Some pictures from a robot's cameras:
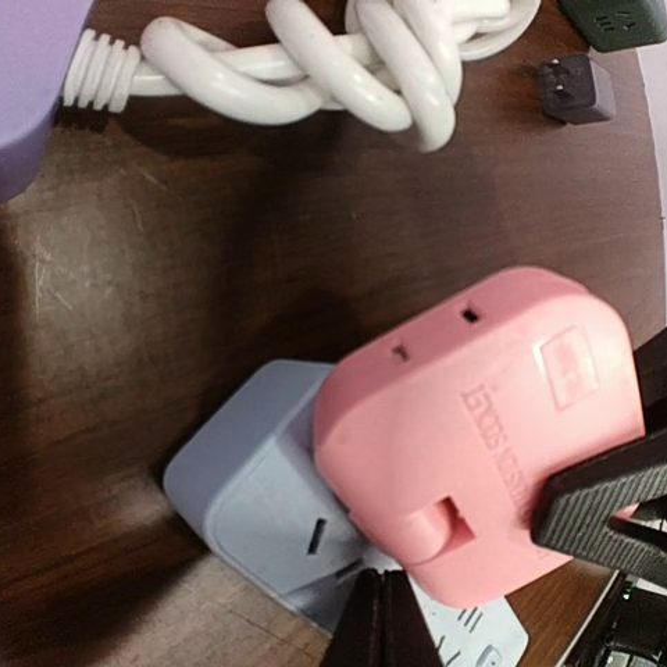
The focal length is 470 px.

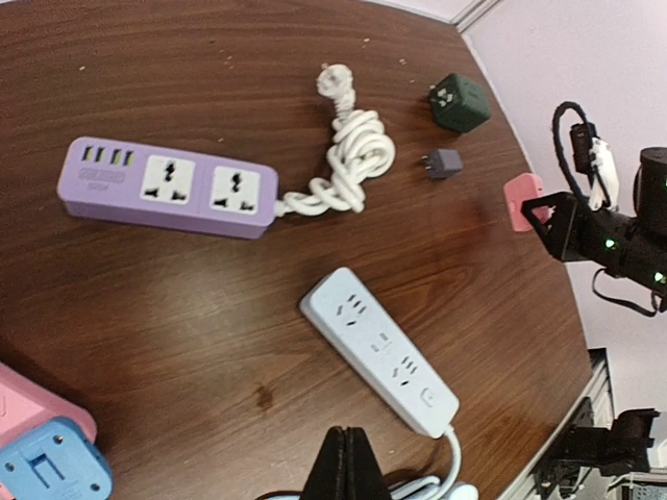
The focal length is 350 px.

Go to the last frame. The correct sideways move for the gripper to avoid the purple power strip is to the right.
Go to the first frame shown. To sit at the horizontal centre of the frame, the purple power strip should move right.
